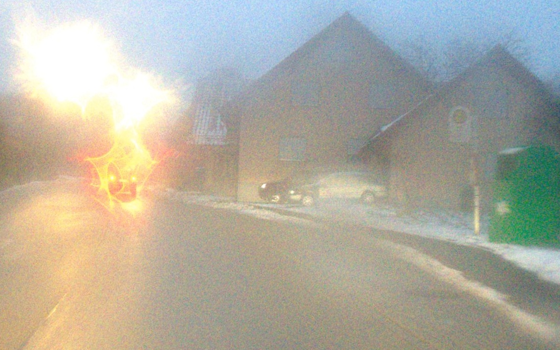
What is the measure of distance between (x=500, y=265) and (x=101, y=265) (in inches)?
265

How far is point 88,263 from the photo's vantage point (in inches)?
537

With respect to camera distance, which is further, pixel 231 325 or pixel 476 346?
pixel 231 325

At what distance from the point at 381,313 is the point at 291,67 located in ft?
109

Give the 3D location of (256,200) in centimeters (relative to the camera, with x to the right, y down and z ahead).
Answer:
(-124, 126, 4139)

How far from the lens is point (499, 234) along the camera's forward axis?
691 inches

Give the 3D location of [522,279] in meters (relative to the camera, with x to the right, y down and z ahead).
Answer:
(3.50, 1.44, 11.83)

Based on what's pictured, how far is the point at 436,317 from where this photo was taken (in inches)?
355

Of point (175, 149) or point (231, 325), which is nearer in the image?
point (231, 325)

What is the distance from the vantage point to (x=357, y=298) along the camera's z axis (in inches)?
410

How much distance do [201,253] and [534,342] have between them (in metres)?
8.88

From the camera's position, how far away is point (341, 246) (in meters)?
18.3

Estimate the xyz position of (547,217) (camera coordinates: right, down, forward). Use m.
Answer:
(5.52, 0.85, 16.99)

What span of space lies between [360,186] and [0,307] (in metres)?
27.9

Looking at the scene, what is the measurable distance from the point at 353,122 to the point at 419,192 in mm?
7465

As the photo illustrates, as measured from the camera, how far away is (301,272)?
42.4ft

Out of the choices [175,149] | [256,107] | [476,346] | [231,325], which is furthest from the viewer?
[175,149]

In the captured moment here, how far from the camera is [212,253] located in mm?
15734

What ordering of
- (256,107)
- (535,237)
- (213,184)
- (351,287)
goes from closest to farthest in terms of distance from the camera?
(351,287)
(535,237)
(256,107)
(213,184)

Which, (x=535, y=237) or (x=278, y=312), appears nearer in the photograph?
(x=278, y=312)

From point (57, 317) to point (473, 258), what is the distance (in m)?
8.61

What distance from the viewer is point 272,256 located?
15543 millimetres

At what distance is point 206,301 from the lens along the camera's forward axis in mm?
9889
